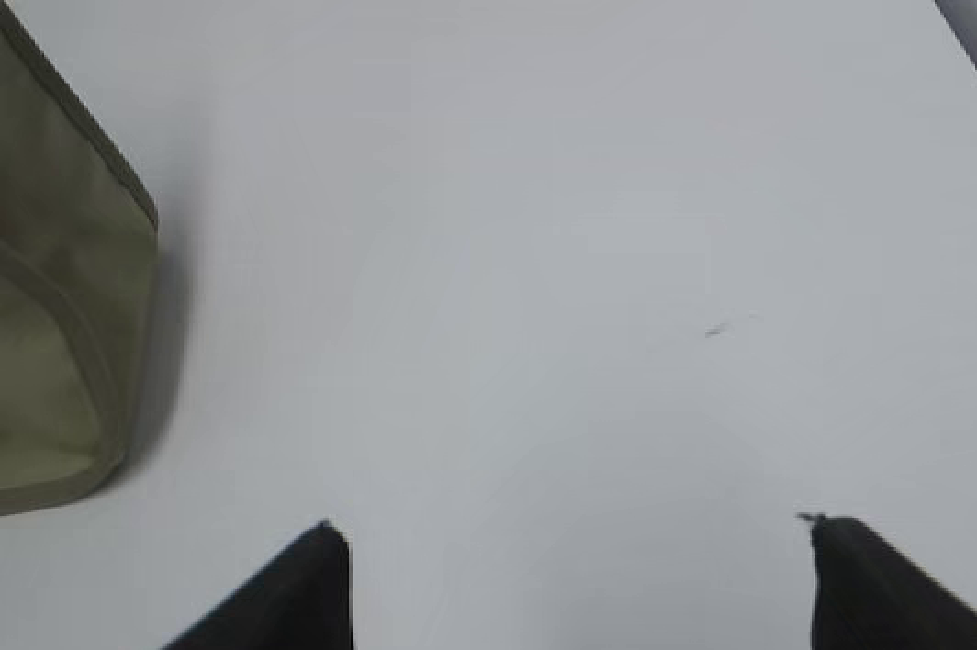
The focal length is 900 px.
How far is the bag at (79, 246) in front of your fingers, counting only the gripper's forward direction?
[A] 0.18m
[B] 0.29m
B

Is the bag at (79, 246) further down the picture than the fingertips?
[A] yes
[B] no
B

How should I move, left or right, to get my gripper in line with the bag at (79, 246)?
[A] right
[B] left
B

